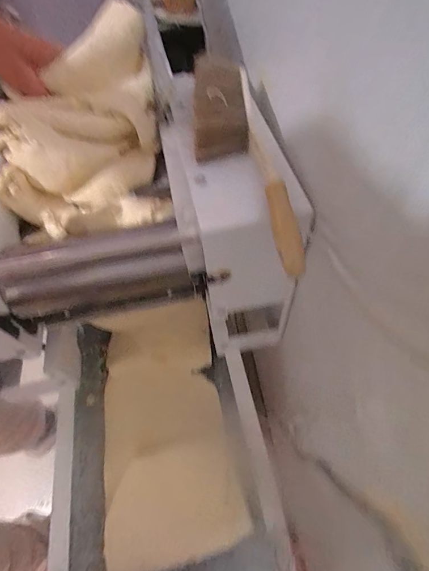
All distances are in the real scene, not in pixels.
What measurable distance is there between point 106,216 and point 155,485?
442 mm

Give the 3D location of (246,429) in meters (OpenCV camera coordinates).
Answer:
(0.058, 0.261, 0.589)

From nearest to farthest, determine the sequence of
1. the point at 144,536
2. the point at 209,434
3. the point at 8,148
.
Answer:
the point at 8,148
the point at 144,536
the point at 209,434

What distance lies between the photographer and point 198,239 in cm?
35.7

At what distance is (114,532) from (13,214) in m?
0.502

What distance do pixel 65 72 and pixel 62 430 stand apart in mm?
601

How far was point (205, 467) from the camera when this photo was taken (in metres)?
0.562

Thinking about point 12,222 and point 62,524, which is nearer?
point 12,222

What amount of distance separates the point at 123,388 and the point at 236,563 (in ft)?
1.144

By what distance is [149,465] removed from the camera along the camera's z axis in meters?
0.558

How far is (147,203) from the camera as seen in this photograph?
1.485 feet

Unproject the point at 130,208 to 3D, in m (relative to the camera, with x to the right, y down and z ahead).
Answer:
(-0.118, -0.108, 0.451)

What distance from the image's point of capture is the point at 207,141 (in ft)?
1.318

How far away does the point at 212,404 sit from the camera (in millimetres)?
624

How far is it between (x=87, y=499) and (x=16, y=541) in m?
0.362

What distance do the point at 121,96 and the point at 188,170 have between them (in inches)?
6.21

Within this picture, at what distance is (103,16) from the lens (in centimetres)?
48.6

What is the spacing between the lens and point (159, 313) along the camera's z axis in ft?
2.294

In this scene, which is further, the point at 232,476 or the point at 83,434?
the point at 83,434

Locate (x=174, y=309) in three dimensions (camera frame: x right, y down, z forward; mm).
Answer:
(-86, 50, 698)

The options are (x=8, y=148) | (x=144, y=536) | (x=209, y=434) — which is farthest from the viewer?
(x=209, y=434)

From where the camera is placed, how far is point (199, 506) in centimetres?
53.0
